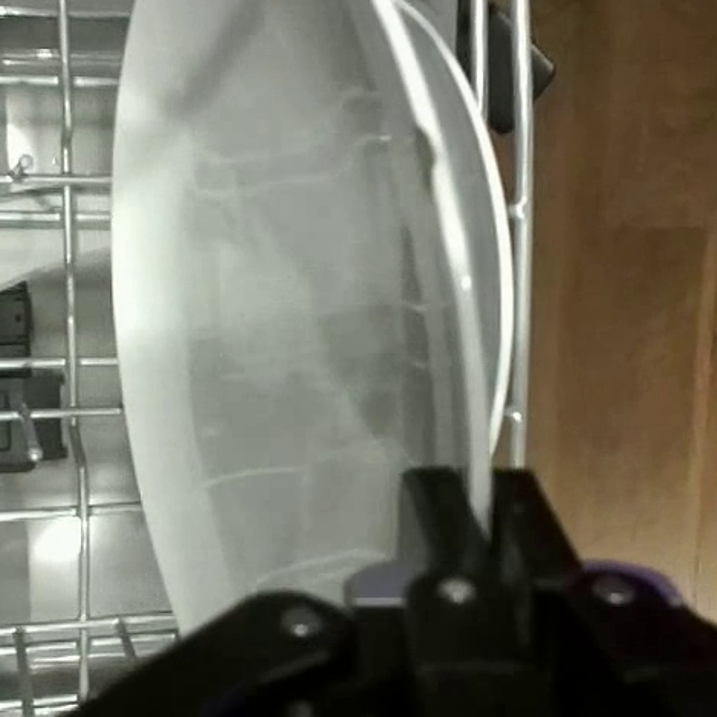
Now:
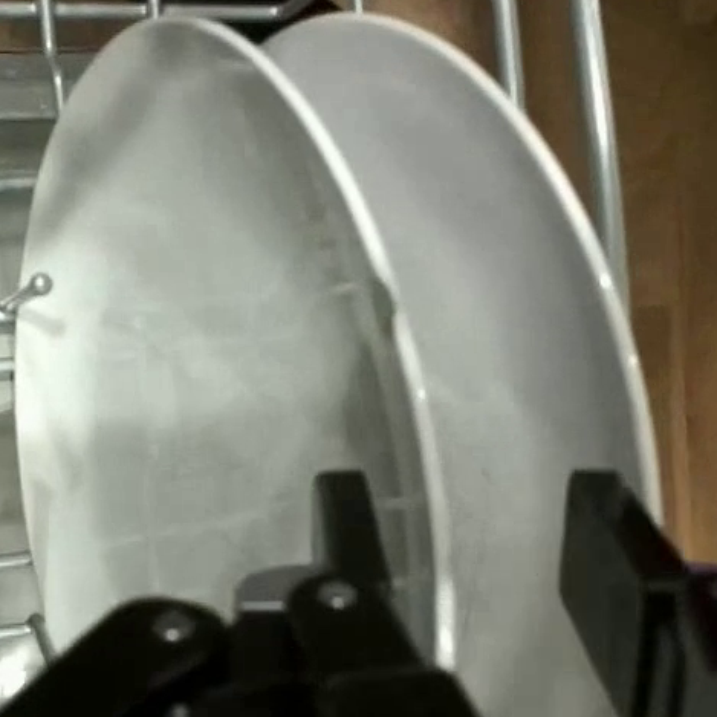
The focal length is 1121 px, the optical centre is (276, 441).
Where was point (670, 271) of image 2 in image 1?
[712, 196]
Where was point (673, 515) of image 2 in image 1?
[687, 424]
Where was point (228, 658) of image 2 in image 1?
on the gripper
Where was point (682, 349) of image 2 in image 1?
[715, 270]
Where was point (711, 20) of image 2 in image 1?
out of view
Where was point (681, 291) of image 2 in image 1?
out of view
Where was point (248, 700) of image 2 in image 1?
on the gripper
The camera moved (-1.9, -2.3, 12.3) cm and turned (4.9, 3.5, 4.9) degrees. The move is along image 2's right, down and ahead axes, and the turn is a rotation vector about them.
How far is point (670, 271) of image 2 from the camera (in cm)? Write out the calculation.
Same point in image 1: (712, 196)
Lens distortion: small
With the camera's turn undone = (712, 196) rotated by (-4.9, -3.5, -4.9) degrees = (611, 267)
Parallax in x = 611 − 670 = -59 px
Pixels from centre = 611 − 276 = 335 px
Depth = (focal length × move right − pixels from centre × move ahead) ÷ parallax = (1121 × (-1.9) − 335 × 12.3) ÷ (-59) = (-2129.9 − 4120.5) ÷ (-59) = -6250.4 ÷ (-59) = 105.9 cm
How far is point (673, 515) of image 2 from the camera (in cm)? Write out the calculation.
Same point in image 1: (687, 424)
Lens distortion: small
With the camera's turn undone = (687, 424) rotated by (-4.9, -3.5, -4.9) degrees = (613, 488)
Parallax in x = 613 − 673 = -60 px
Pixels from centre = 613 − 276 = 337 px
Depth = (focal length × move right − pixels from centre × move ahead) ÷ parallax = (1121 × (-1.9) − 337 × 12.3) ÷ (-60) = (-2129.9 − 4145.1) ÷ (-60) = -6275 ÷ (-60) = 104.6 cm
